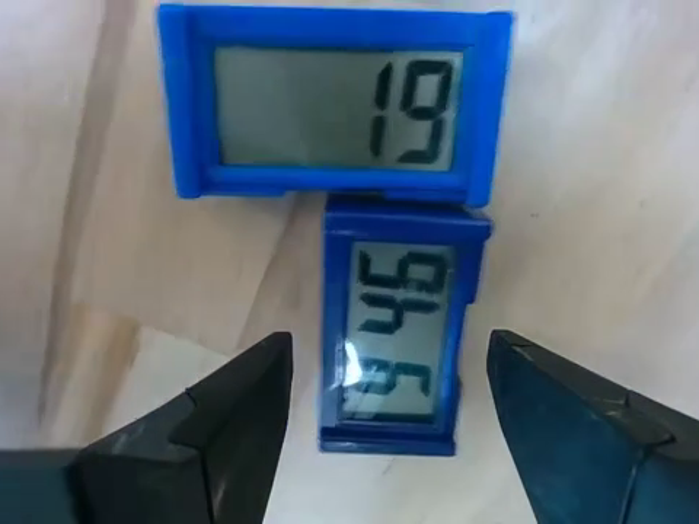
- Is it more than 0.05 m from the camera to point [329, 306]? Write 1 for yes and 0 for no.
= 1
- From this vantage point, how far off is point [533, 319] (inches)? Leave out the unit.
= 5
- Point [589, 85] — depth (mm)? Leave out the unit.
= 99
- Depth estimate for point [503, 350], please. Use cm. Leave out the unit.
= 10
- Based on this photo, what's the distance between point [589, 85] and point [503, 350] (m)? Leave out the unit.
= 0.06
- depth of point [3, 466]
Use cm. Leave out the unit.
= 3
